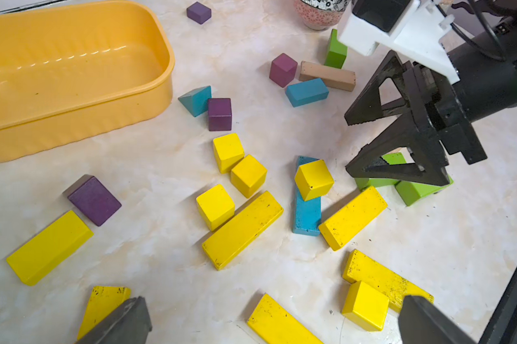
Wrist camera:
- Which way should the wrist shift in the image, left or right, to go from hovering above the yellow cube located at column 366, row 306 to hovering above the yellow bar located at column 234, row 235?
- Left.
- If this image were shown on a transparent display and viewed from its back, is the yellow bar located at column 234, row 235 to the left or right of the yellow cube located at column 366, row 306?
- Right.
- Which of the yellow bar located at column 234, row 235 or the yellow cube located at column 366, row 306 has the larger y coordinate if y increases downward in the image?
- The yellow cube.
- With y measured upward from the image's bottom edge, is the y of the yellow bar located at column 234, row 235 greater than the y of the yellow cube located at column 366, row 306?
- Yes.
